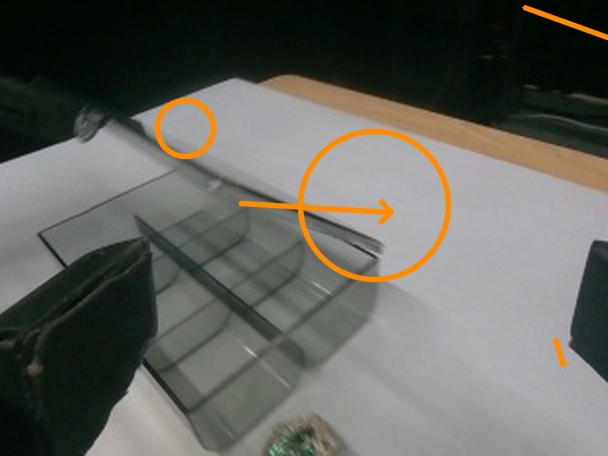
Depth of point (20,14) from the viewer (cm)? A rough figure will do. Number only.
58

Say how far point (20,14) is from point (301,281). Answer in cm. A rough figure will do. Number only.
58

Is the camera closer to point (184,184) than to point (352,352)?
No.

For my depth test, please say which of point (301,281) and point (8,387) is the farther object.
point (301,281)

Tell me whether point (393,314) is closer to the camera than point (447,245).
Yes.

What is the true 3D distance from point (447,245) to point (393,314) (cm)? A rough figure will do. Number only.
8

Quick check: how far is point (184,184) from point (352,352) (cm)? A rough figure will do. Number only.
19

